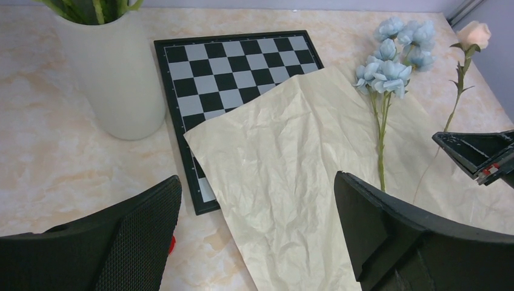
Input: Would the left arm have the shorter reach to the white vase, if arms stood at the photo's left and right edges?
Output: yes
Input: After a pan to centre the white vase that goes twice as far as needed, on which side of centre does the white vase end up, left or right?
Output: right
